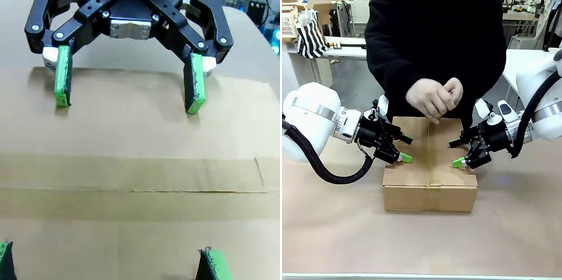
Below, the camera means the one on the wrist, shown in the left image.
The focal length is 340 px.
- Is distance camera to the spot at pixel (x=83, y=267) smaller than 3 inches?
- no
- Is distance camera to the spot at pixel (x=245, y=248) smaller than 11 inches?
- yes
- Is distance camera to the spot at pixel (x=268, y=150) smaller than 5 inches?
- no
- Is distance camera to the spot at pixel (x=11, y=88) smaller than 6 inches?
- no
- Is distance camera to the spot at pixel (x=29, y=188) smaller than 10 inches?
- yes
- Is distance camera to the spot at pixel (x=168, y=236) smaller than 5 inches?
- no
